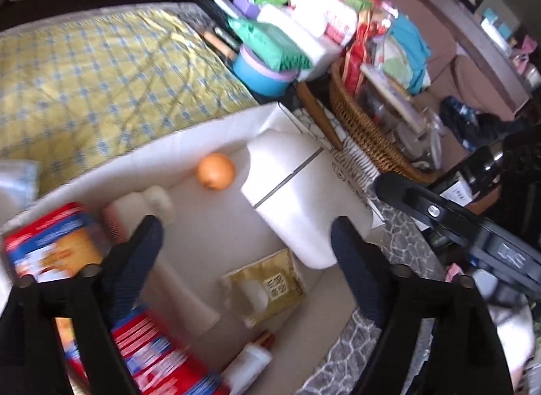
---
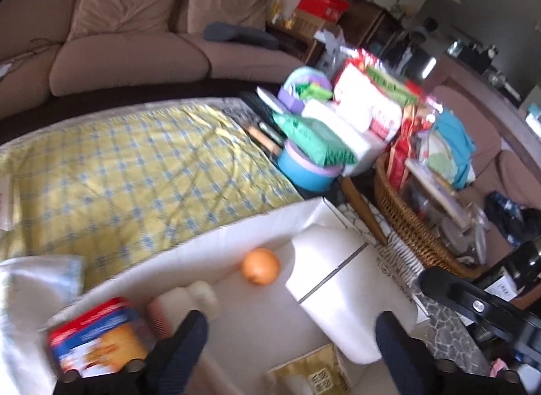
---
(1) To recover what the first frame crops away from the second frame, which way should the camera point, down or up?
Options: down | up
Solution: up
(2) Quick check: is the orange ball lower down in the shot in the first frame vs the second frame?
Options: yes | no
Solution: no
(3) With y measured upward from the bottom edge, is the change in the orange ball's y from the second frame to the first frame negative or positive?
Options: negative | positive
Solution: positive
